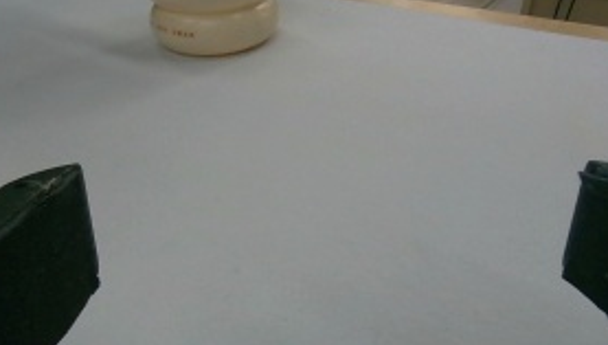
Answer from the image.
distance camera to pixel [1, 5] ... 0.50m.
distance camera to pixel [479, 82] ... 0.32m.
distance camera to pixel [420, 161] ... 0.25m.
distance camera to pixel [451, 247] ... 0.20m.
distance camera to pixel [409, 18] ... 0.43m.
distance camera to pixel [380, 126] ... 0.28m.
